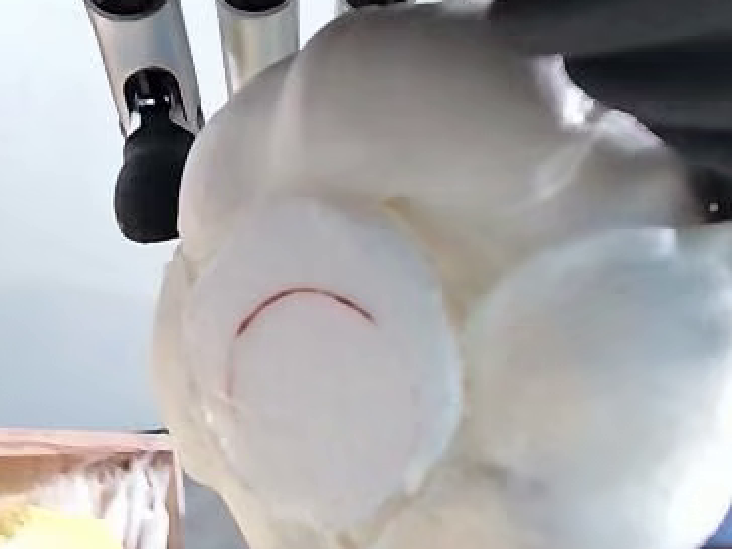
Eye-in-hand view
What's the z-distance of point (606, 89) from the camera? Give it in millimeters. 64 mm
I need to know: is point (463, 167) over 32 mm from the camera? Reply YES or NO. YES
What distance separates point (678, 222) from point (463, 167)? Give it in millimeters. 26 mm
how about point (616, 326), is it farther than 50 mm from the camera
Reply YES or NO. YES
Point (310, 157) closer than 200 mm to the lens? Reply YES or NO. YES
how far away is point (344, 367) from the camera in this shot
Give it in millimeters. 76 mm
